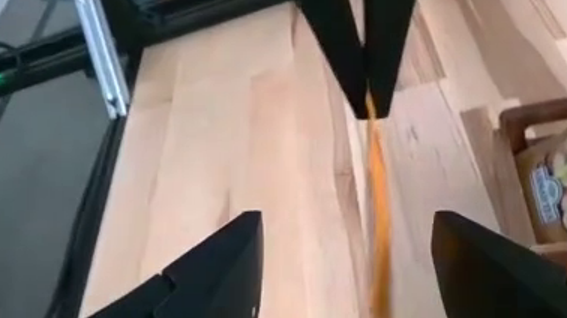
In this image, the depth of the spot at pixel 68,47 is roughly 624mm.
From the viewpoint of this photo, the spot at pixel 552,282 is 68mm away.
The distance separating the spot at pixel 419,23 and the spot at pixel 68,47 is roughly 438mm.
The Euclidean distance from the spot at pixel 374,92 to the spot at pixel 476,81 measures 286mm.
